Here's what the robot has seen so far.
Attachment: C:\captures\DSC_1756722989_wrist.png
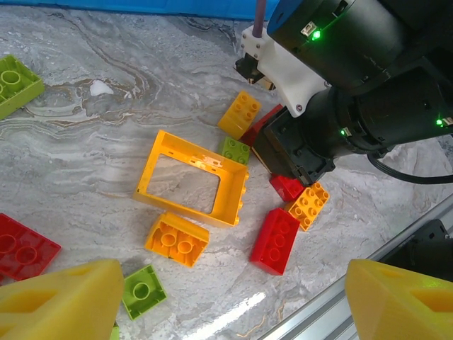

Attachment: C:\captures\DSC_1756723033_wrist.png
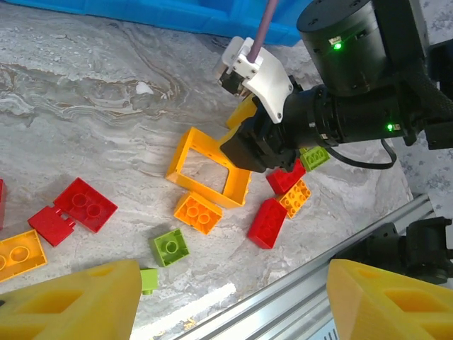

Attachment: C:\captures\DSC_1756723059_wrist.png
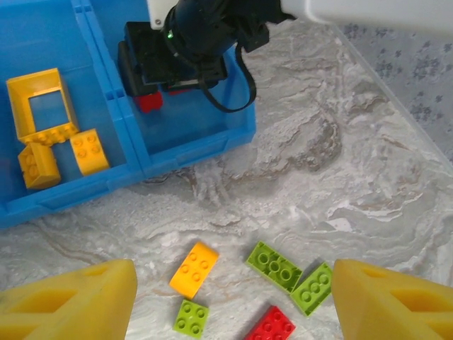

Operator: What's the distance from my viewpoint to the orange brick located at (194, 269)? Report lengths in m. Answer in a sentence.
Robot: Its depth is about 0.320 metres.
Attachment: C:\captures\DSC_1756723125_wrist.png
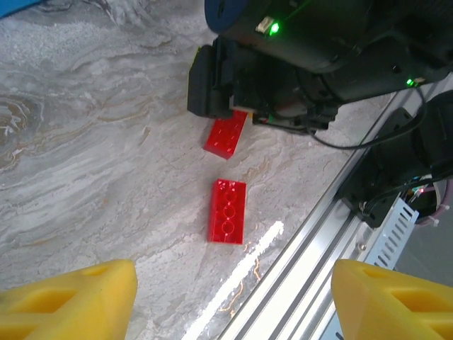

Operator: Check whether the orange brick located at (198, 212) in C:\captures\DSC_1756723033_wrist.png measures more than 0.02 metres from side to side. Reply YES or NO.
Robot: YES.
